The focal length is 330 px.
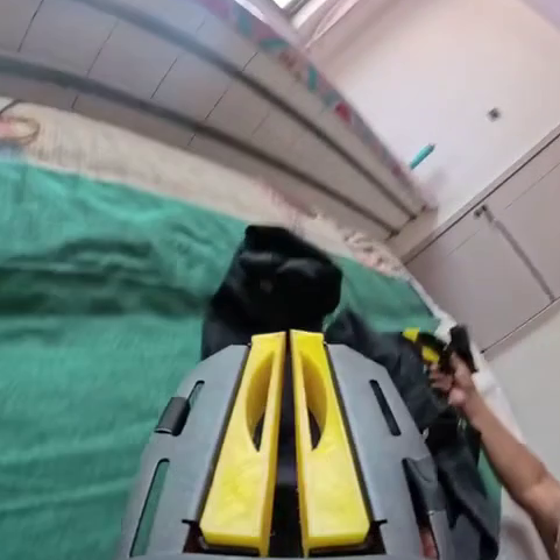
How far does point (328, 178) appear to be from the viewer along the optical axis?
201.5cm

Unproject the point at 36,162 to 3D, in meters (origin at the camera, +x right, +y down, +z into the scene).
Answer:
(-0.347, -0.185, 0.391)

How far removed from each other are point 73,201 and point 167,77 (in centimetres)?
94.1

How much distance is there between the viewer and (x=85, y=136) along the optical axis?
0.519 m

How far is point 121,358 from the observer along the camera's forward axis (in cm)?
30.5

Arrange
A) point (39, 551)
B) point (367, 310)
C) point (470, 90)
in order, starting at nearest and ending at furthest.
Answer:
point (39, 551) < point (367, 310) < point (470, 90)

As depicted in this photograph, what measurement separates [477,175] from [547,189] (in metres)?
0.675

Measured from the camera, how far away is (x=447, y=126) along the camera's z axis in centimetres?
291.1

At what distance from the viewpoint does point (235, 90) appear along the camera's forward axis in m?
1.236

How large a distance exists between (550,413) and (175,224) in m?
3.307

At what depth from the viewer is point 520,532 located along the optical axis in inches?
21.21

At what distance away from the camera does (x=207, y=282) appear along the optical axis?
1.518 ft

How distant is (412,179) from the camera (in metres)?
2.530

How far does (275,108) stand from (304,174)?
53.0cm

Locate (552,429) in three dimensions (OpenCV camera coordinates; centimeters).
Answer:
(248.3, 122.3, 210.5)

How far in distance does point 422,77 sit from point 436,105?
40.1cm

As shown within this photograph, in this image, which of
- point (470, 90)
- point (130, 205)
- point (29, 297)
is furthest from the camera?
point (470, 90)

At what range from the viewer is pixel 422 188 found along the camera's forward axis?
2.764 metres

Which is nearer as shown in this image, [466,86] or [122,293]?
[122,293]

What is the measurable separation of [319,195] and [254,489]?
2.161 metres

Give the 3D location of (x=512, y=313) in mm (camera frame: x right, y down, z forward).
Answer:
(2101, 220, 2504)

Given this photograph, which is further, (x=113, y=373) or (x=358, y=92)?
(x=358, y=92)

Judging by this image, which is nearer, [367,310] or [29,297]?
[29,297]
